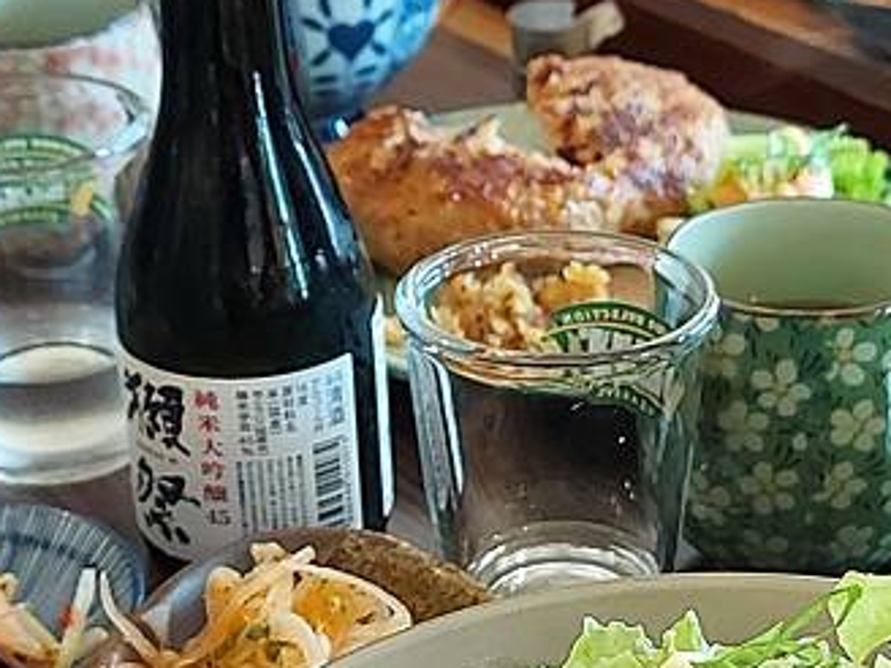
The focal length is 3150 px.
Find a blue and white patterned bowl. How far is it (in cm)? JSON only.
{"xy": [330, 6], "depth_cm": 85.5}
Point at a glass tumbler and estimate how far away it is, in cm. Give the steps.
Location: (555, 403)
Opposite edges: (555, 234), (558, 585)
Apparent span = √((558 - 555)² + (585 - 234)²) = 351 px
True span ≈ 7.7 cm
Distance = focal length · true span / apparent span = 3150 · 7.7 / 351 = 69.1 cm
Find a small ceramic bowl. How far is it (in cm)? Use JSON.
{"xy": [186, 617], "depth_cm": 66.3}
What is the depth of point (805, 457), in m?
0.68
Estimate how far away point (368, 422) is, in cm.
70.5
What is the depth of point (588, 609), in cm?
59.9
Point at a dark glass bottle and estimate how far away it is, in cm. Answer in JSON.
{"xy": [243, 248], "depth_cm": 68.6}
